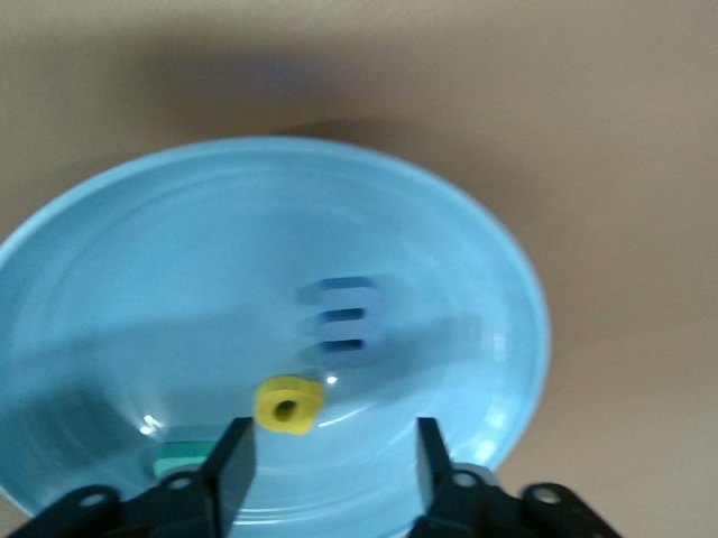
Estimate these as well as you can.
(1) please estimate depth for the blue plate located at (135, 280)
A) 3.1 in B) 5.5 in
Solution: B
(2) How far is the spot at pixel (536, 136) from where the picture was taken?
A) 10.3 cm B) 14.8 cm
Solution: B
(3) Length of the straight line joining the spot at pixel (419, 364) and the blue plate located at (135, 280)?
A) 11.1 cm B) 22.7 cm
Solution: A
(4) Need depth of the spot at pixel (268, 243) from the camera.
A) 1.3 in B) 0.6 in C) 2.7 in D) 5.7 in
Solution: D
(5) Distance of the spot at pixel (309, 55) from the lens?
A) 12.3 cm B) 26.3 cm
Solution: A
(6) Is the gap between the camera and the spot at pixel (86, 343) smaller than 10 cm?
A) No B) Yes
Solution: A
